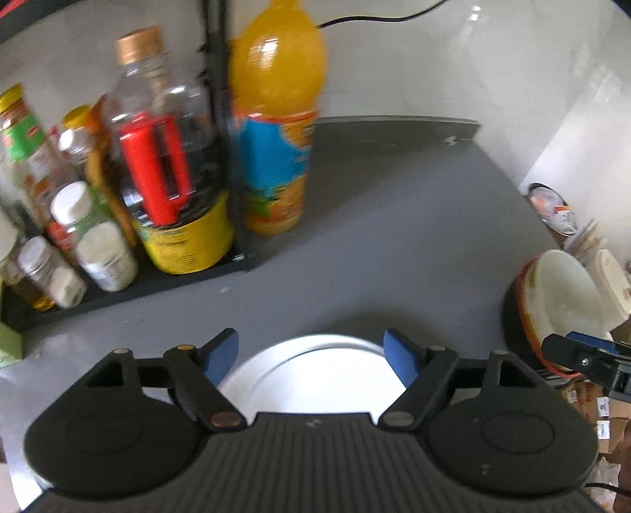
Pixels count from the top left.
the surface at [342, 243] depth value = 0.37 metres
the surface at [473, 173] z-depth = 0.51 metres
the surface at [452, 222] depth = 0.42 metres
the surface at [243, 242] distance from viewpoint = 0.28 metres
